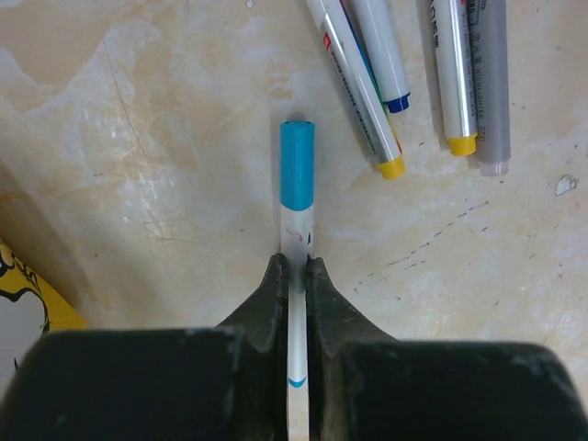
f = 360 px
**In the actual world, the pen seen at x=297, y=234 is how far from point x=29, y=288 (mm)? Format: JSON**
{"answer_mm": 98}

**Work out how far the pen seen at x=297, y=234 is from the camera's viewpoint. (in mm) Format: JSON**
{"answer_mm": 134}

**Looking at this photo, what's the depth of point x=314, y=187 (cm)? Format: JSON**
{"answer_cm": 14.2}

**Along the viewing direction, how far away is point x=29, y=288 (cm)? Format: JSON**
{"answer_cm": 12.7}

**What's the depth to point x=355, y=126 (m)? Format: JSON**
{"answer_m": 0.133}

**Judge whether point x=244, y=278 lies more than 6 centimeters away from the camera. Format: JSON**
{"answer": true}

